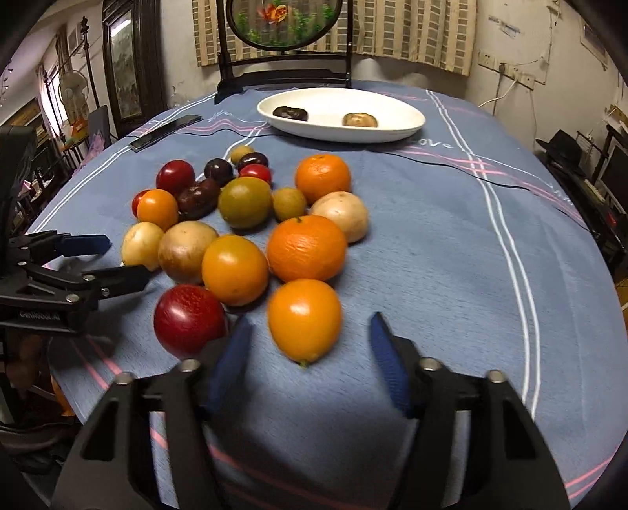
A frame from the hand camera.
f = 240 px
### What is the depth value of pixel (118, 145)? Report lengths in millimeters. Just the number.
359

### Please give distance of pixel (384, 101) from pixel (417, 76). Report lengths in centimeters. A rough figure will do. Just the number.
84

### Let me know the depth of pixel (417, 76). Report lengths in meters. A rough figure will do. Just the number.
0.84

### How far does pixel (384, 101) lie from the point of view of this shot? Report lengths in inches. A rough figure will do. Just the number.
14

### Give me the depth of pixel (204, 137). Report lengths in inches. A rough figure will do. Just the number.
13

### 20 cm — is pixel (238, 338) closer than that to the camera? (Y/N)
Y.

